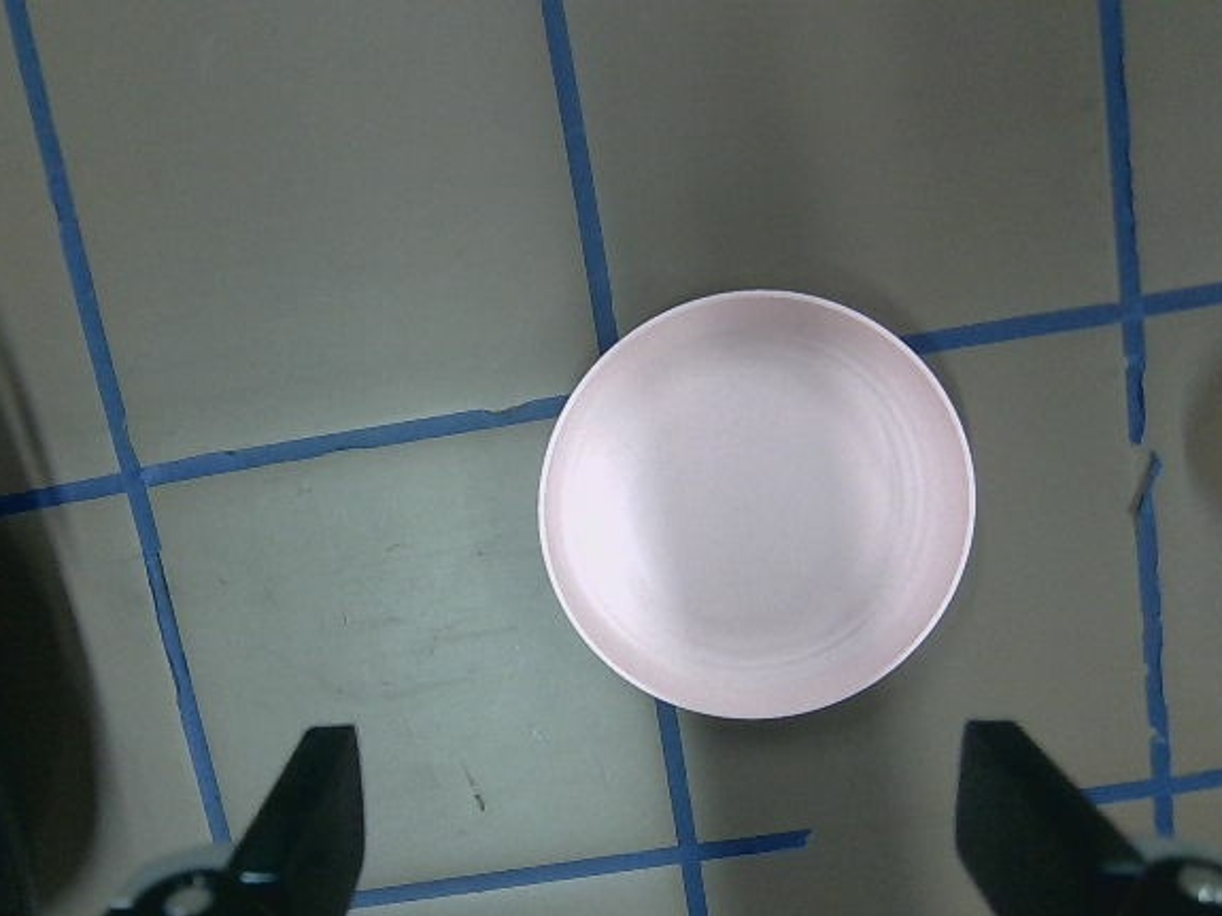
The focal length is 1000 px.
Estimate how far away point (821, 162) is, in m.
0.446
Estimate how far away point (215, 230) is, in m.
0.459
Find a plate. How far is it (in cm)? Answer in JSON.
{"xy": [755, 509], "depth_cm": 47.2}
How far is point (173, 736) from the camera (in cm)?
50.5
